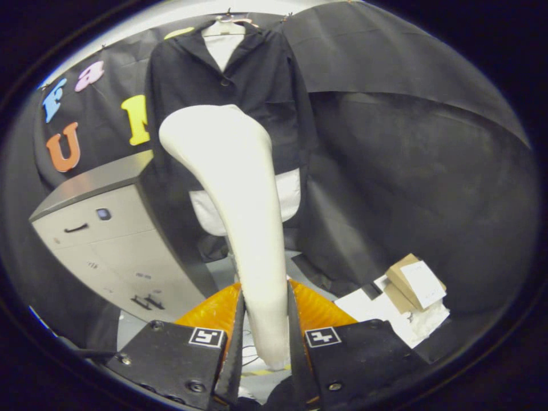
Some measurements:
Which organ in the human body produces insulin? The pancreas
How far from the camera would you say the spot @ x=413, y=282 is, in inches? 15.4 inches
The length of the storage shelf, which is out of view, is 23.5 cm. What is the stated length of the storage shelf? The stated length of the storage shelf is 23.5 cm.
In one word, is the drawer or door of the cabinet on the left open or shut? Shut
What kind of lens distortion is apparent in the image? The image shows strong fisheye distortion, with dark, curved edges around the view.
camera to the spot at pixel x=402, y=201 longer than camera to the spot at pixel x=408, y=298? yes
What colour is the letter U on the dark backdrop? The letter U is orange.
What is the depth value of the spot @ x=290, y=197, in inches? 22.8 inches
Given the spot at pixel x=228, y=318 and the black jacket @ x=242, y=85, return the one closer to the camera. the spot at pixel x=228, y=318
